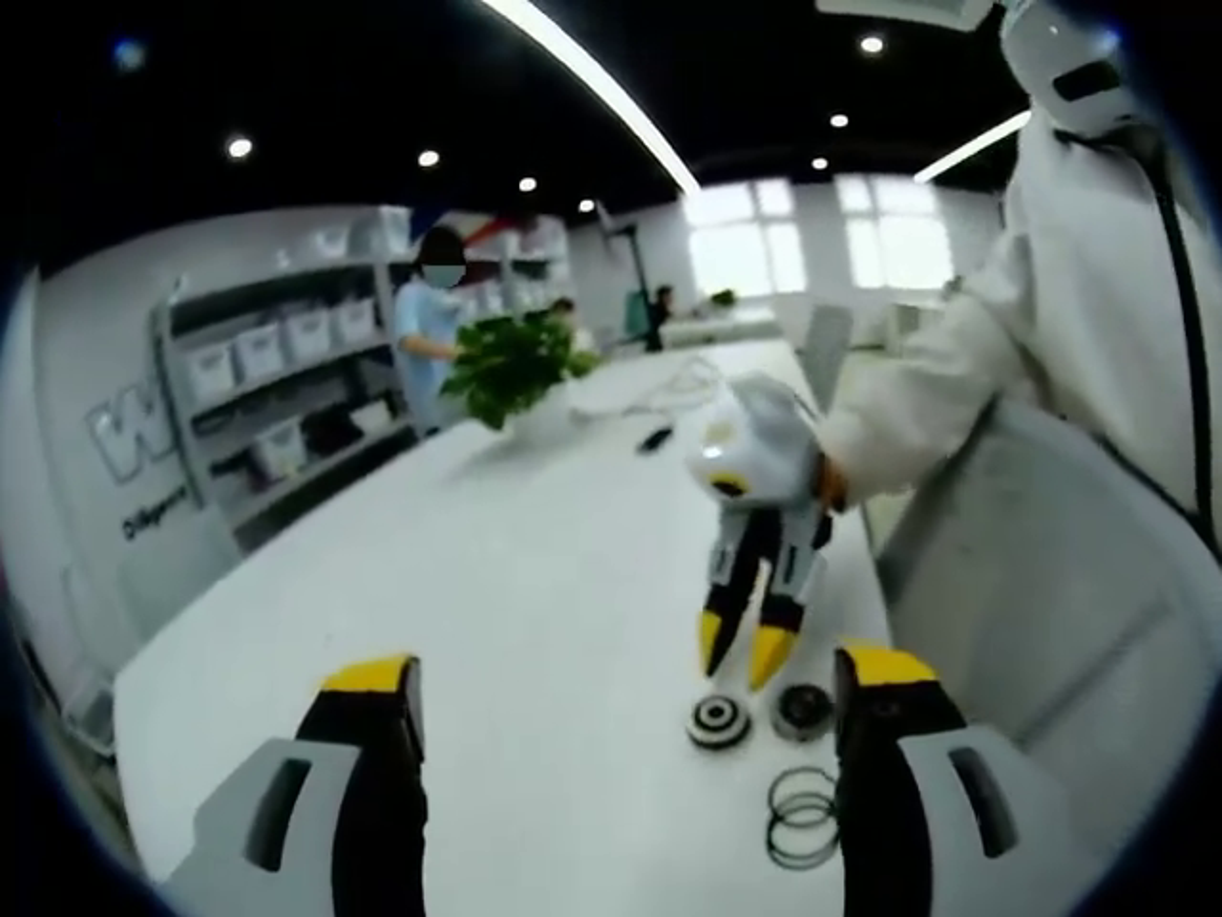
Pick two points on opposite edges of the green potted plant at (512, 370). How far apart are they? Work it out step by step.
True size ≈ 27.3 cm
Endpoints: (481, 421), (548, 316)
Apparent size = √((548 − 481)² + (421 − 316)²) = 125 px
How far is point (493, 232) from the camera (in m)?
3.39
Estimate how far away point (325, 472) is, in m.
2.08
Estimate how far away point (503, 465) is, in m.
0.84
